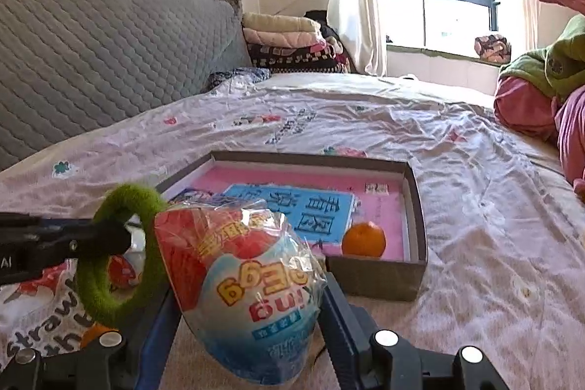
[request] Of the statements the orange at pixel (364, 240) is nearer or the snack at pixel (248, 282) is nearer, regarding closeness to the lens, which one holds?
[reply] the snack is nearer
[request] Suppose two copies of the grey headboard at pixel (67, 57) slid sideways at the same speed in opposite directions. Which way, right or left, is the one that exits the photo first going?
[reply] left
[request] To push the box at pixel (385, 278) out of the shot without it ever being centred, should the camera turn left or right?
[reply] left
